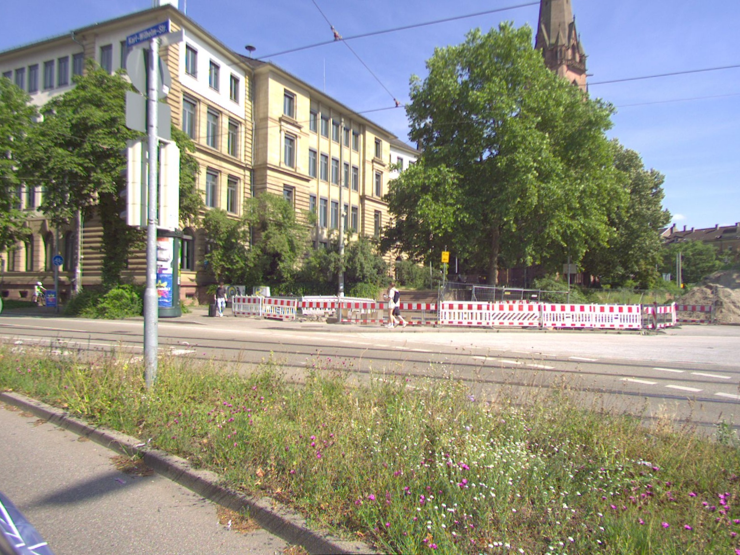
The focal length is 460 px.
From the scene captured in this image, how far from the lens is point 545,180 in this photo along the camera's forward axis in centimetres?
3074

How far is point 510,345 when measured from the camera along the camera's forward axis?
13.0m

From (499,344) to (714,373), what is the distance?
5533 millimetres

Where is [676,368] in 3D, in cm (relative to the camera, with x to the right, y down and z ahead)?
(607, 175, 919)

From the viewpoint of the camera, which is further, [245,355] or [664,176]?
[664,176]

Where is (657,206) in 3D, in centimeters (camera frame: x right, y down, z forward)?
(2755, -665, 4451)

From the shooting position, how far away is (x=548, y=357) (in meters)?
10.4

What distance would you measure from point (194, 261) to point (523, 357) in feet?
90.8

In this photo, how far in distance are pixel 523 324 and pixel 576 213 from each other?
54.9ft

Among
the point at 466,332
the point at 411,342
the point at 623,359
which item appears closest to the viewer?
the point at 623,359

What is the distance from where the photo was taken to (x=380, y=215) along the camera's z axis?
53.4m

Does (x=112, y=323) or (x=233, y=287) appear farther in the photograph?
(x=233, y=287)

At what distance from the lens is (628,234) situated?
39.5 m

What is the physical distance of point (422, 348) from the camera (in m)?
12.1

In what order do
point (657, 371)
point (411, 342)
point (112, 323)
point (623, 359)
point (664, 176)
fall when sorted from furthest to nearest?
point (664, 176)
point (112, 323)
point (411, 342)
point (623, 359)
point (657, 371)

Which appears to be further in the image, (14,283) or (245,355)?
(14,283)

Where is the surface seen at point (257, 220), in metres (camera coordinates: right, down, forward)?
(-7.82, -3.87, 31.98)

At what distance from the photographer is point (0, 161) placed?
30460mm

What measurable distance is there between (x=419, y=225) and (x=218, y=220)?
45.6 feet

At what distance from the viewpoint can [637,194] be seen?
4297 cm

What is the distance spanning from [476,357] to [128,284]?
2258 cm

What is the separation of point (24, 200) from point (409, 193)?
98.5ft

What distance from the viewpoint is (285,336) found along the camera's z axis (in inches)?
598
